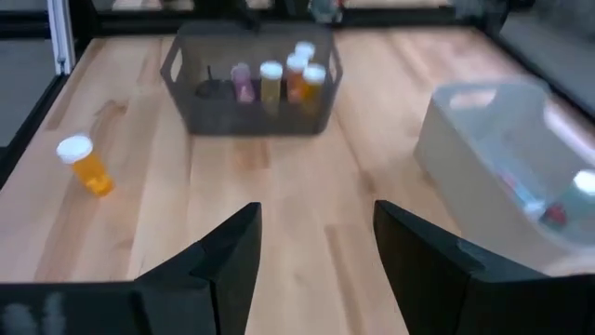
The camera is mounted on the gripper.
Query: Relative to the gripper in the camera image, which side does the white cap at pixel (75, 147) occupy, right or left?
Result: left
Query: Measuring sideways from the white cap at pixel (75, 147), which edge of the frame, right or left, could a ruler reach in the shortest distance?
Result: left
